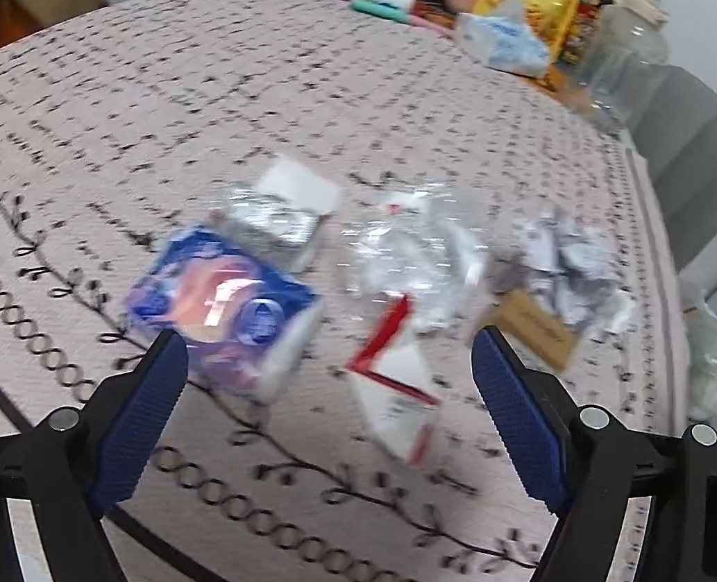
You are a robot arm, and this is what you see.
Operator: i need the depth for the spot at [141, 428]
Measure in inches.
Robot: 3.2 inches
Operator: Say the depth of the spot at [277, 473]. Measure in inches.
Robot: 6.2 inches
Operator: From where the camera sits, does the spot at [482, 406] lie nearer than the spot at [250, 559]?
Robot: no
Operator: distance camera the spot at [89, 275]
Measure in inches.
Robot: 6.9 inches
Operator: Along the viewing direction, how far away is the spot at [588, 266] (inches)?
Robot: 8.2 inches
Operator: From this vantage point, how far off is the spot at [150, 494] (inches)?
Robot: 5.3 inches
